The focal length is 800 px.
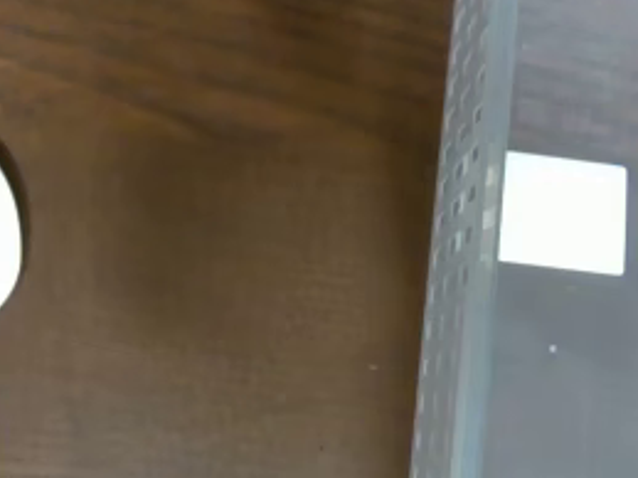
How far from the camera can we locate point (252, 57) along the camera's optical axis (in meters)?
0.321

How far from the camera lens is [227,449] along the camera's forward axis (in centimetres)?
28.9

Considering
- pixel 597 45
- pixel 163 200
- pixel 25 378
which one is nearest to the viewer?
pixel 25 378

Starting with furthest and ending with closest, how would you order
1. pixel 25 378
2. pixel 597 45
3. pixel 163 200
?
pixel 597 45 → pixel 163 200 → pixel 25 378

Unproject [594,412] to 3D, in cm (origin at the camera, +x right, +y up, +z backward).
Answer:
(10.8, -6.9, -31.4)

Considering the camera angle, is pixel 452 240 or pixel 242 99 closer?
pixel 452 240

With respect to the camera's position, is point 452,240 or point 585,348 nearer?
point 452,240

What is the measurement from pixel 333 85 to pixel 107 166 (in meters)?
0.094

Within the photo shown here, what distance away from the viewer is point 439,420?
264 millimetres

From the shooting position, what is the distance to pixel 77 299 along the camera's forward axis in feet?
0.956

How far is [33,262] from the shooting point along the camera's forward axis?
0.291m

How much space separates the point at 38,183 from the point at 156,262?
0.053 m

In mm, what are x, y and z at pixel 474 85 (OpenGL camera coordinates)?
(52, 52, -280)

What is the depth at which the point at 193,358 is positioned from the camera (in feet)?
0.965

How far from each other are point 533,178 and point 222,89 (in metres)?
0.128

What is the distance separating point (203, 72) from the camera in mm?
317

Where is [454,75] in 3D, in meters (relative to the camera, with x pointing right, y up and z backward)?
(0.053, 0.063, -0.322)

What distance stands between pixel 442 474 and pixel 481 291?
0.063m

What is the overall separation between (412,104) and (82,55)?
0.130m

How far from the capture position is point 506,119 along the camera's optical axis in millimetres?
249

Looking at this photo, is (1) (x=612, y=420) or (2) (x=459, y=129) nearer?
(2) (x=459, y=129)

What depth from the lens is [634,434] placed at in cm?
31.5

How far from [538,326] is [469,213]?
80mm
